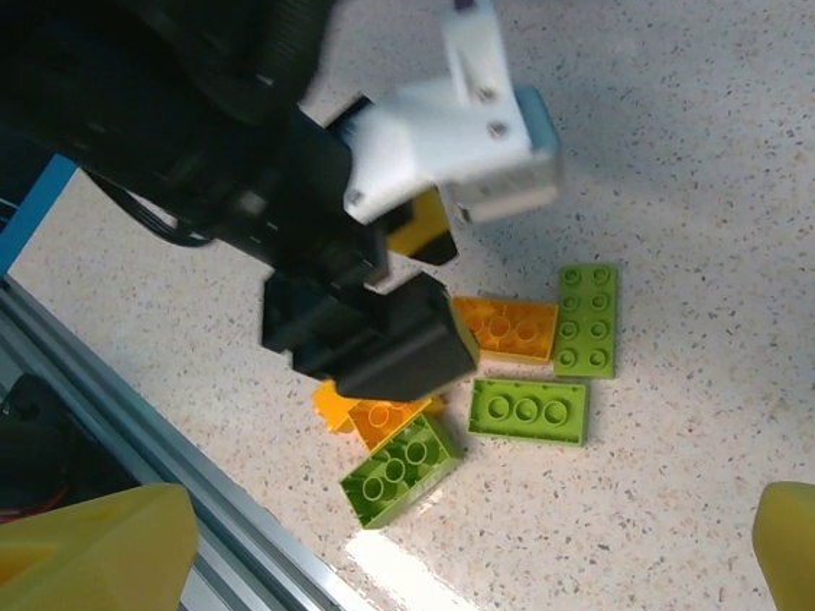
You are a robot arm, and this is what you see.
When the gripper slides sideways to push the light green lego seen at <585, 338>, which side of the gripper leads, left or right, from the camera's view? -> right
If the green brick seen at <535, 410> were pushed directly toward the centre of the photo, which way would it move in the image, left or right? -> left
